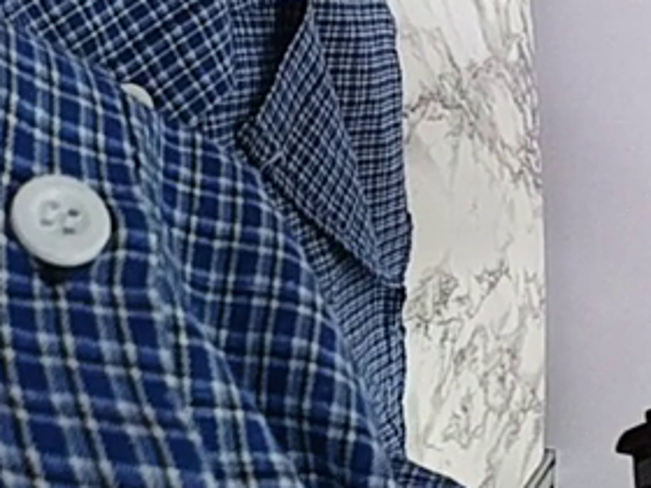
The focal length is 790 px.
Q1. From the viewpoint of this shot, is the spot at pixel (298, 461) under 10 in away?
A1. Yes

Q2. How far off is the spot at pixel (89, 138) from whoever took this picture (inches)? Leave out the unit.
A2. 4.1

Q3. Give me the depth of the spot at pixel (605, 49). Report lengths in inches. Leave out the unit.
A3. 30.5

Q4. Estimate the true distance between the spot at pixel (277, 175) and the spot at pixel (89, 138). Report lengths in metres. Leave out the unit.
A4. 0.191

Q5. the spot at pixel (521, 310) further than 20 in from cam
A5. Yes

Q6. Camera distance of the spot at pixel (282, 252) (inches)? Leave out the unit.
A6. 4.8

